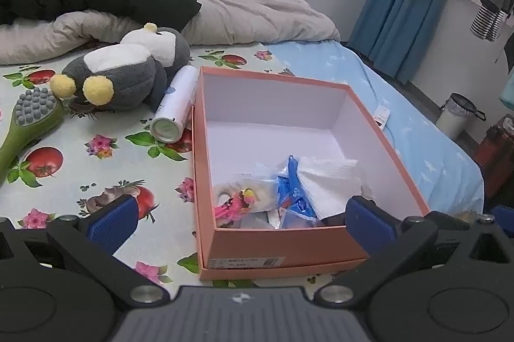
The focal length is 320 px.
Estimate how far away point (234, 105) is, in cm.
61.4
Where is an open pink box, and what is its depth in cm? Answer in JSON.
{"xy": [269, 242], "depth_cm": 33.1}
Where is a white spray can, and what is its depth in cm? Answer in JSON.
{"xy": [176, 105], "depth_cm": 56.7}
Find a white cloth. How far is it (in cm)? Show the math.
Pixel: (329, 182)
Edge pixels: (304, 192), (360, 170)
Size in the image = √((360 - 304)² + (192 - 170)²) = 60 px
Real size ≈ 8.5 cm
Distance from the camera = focal length × real size / size in the image = 320 × 8.5 / 60 = 45.3 cm
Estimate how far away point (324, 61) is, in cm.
97.8
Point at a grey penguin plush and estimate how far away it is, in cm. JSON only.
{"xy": [123, 68], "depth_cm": 52.7}
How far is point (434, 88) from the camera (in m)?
2.173
